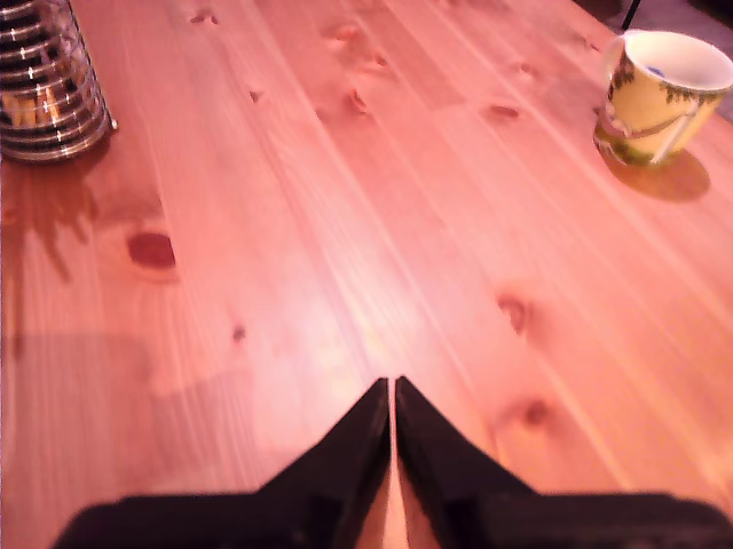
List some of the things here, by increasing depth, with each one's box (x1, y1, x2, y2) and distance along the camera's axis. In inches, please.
- metal wire basket: [0, 0, 117, 161], 13.9 in
- yellow floral mug: [594, 31, 733, 166], 14.6 in

